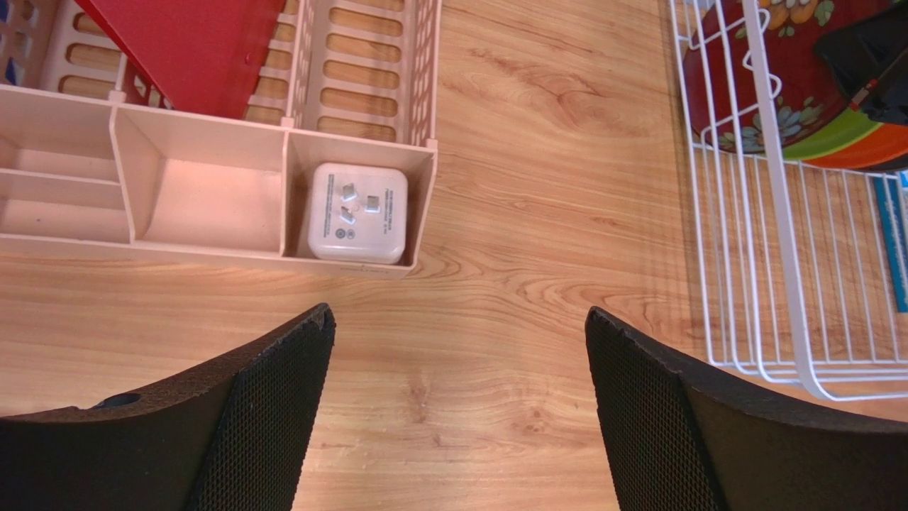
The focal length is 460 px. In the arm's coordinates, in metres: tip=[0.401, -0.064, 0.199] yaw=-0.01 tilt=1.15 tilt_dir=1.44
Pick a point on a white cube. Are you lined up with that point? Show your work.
White cube: pixel (357, 211)
Going straight down, the gripper lands at: (386, 351)
Error right in the picture ≈ -0.030 m
Error up in the picture ≈ 0.077 m
Picture right, in the arm's axes = (cos(yaw), sin(yaw)) = (cos(-0.01), sin(-0.01)) = (1.000, -0.010)
Picture up, in the arm's axes = (-sin(yaw), cos(yaw)) = (0.010, 1.000)
Move = error right × picture right + error up × picture up = -0.030 × (1.000, -0.010) + 0.077 × (0.010, 1.000) = (-0.029, 0.077) m
Target = tip + move = (0.401, -0.064) + (-0.029, 0.077) = (0.372, 0.013) m
Distance to move = √((-0.029)² + 0.077²) = 0.082 m
Lined up (within 0.02 m)? 0.082 ≥ 0.02, so no
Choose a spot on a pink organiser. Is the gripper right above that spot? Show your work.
Pink organiser: pixel (192, 192)
Going straight down, the gripper lands at: (386, 351)
Error right in the picture ≈ -0.129 m
Error up in the picture ≈ 0.090 m
Picture right, in the arm's axes = (cos(yaw), sin(yaw)) = (cos(-0.01), sin(-0.01)) = (1.000, -0.010)
Picture up, in the arm's axes = (-sin(yaw), cos(yaw)) = (0.010, 1.000)
Move = error right × picture right + error up × picture up = -0.129 × (1.000, -0.010) + 0.090 × (0.010, 1.000) = (-0.128, 0.091) m
Target = tip + move = (0.401, -0.064) + (-0.128, 0.091) = (0.273, 0.027) m
Distance to move = √((-0.128)² + 0.091²) = 0.157 m
Lined up (within 0.02 m)? 0.157 ≥ 0.02, so no
